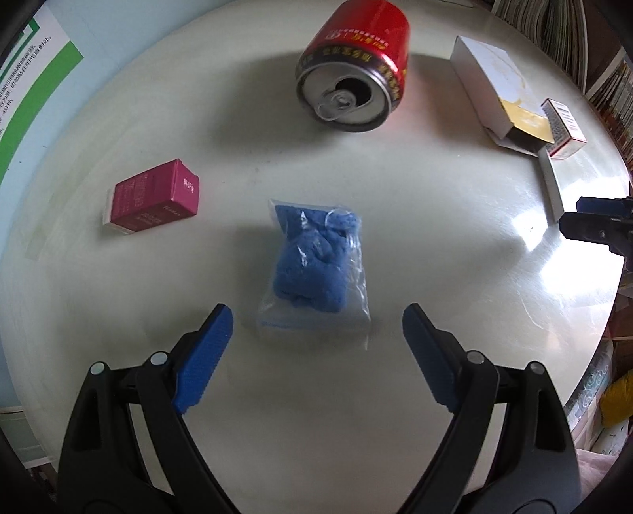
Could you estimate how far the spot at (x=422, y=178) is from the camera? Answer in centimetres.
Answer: 15.0 centimetres
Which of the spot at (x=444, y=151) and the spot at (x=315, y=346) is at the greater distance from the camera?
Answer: the spot at (x=444, y=151)
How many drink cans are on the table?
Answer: There is one drink can on the table.
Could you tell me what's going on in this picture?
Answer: A robot gripper is poised over a round pale table holding a drink can, a few small boxes and a clear plastic bag with something soft inside.
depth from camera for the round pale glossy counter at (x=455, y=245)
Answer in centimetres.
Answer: 13.9 centimetres
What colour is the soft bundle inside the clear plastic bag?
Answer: Blue
